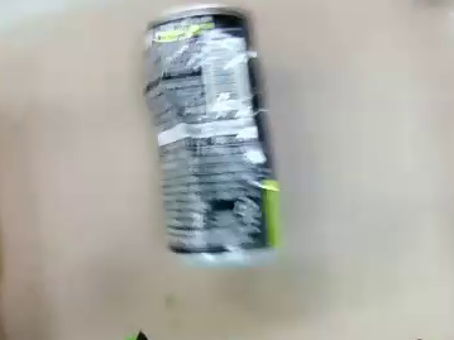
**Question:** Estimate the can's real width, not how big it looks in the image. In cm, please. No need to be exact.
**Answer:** 5

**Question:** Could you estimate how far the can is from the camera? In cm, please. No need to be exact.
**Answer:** 19

